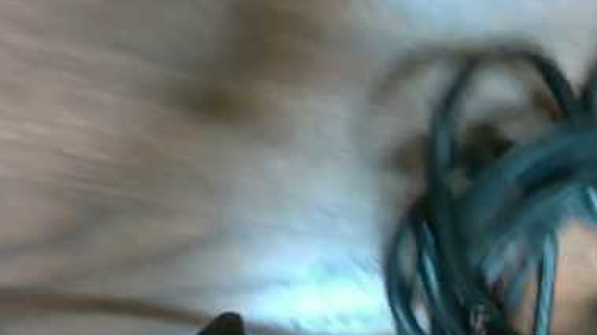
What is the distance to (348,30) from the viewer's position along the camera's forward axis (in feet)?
0.414

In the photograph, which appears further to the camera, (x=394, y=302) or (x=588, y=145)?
(x=394, y=302)

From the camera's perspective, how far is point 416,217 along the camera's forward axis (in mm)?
141

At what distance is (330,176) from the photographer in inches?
5.46

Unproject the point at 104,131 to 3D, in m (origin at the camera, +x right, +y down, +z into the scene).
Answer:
(-0.049, -0.009, 0.139)

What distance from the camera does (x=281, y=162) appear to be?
138mm

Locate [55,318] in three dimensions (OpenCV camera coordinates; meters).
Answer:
(-0.069, 0.044, 0.158)

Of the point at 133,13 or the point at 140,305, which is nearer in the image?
the point at 133,13

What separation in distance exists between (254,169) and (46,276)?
6.7cm

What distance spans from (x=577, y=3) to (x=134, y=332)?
0.153 metres

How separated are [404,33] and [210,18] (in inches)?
1.87

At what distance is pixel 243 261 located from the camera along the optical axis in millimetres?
149

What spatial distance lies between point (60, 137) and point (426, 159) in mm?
95

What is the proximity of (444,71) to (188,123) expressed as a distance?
67 millimetres

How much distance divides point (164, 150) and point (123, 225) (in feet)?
0.083

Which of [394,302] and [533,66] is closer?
[533,66]

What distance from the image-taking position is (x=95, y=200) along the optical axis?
0.145m

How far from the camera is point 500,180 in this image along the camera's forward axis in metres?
0.130

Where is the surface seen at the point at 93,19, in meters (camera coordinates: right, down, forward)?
(-0.049, -0.036, 0.130)

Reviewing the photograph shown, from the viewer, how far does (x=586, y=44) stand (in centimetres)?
12.3

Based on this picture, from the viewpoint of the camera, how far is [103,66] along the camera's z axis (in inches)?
5.24
